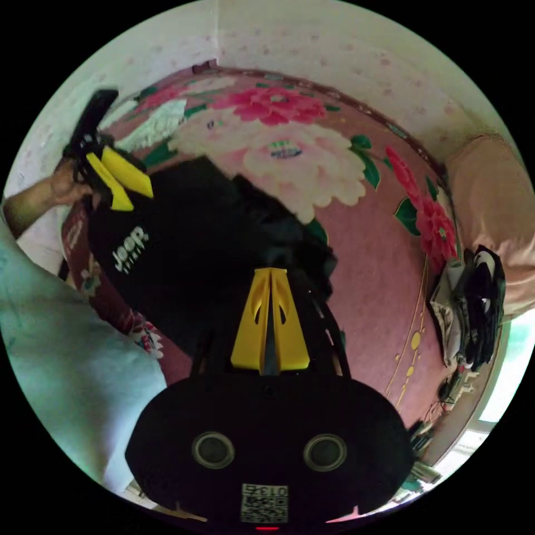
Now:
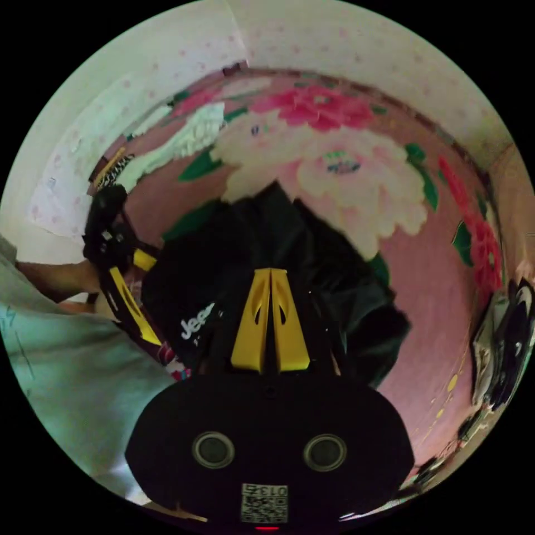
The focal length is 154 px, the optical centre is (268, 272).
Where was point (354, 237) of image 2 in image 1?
[291, 206]
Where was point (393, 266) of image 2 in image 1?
[330, 230]
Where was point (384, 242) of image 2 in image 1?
[320, 210]
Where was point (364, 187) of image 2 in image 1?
[303, 168]
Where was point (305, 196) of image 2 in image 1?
[248, 175]
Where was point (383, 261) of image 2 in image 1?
[320, 225]
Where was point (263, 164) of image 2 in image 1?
[214, 151]
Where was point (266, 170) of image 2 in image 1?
[216, 157]
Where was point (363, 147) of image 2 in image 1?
[307, 137]
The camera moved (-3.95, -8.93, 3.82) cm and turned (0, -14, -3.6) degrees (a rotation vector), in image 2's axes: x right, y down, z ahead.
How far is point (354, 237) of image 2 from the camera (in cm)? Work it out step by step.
In image 1: (291, 206)
Lens distortion: too large to triangulate
Depth ≈ 34.1 cm
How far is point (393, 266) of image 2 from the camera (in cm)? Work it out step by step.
In image 1: (330, 230)
Lens distortion: too large to triangulate
Depth ≈ 31.4 cm
